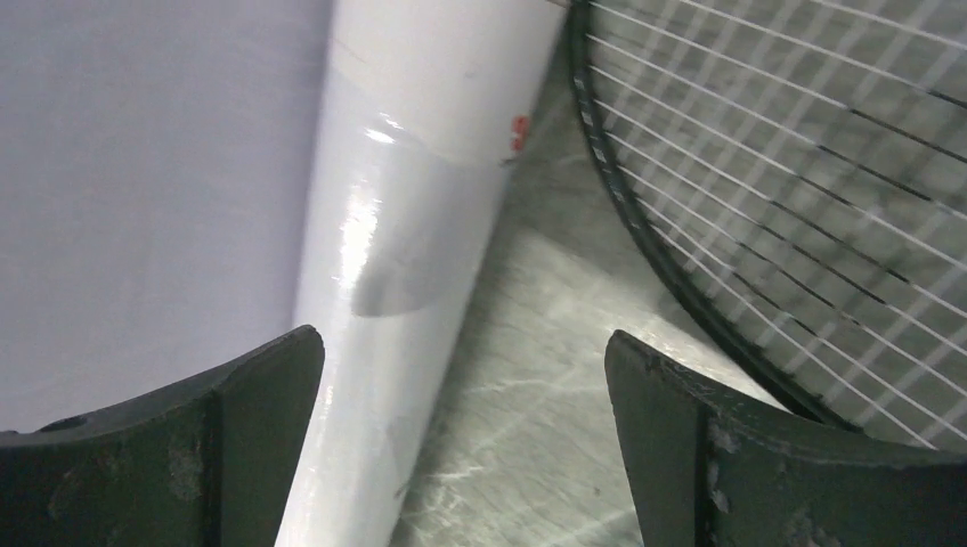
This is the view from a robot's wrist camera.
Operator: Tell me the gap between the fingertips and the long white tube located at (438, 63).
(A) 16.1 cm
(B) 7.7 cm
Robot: B
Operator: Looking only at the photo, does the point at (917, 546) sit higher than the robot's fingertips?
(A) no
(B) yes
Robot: A
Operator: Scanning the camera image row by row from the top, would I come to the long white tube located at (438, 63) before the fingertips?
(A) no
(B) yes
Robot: B
